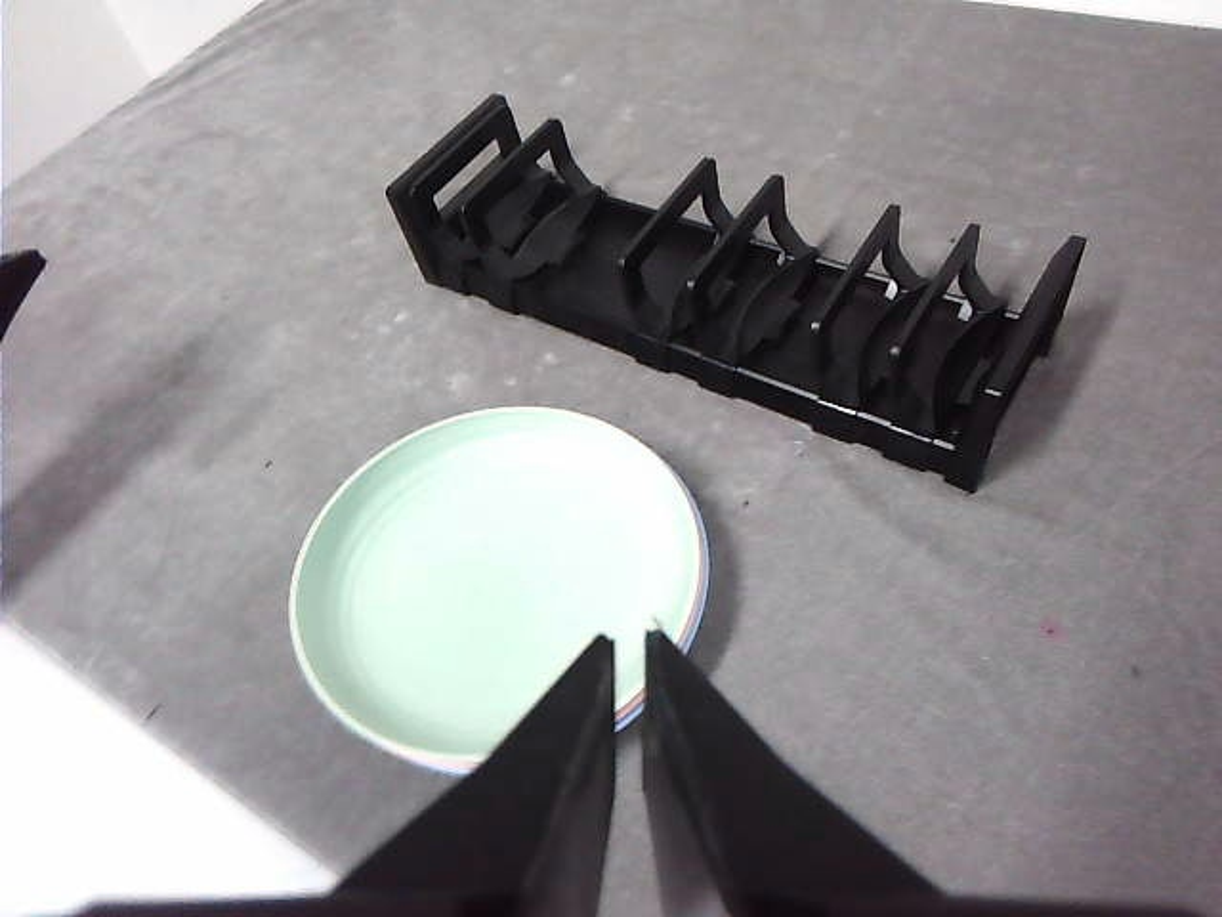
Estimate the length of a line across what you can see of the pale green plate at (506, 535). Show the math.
True size ≈ 21.1 cm
Edge pixels: (295, 642), (700, 523)
Size in the image = sqrt((700 - 295)^2 + (642 - 523)^2) = 422 px
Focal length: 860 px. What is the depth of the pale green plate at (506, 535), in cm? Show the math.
Depth = focal length * true size / size in the image = 860 * 21.1 / 422 = 43.0 cm
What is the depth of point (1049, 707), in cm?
38.3
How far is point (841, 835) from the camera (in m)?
0.07
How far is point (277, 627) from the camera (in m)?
0.47
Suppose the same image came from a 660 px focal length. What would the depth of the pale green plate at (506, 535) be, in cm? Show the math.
Depth = focal length * true size / size in the image = 660 * 21.1 / 422 = 33.0 cm
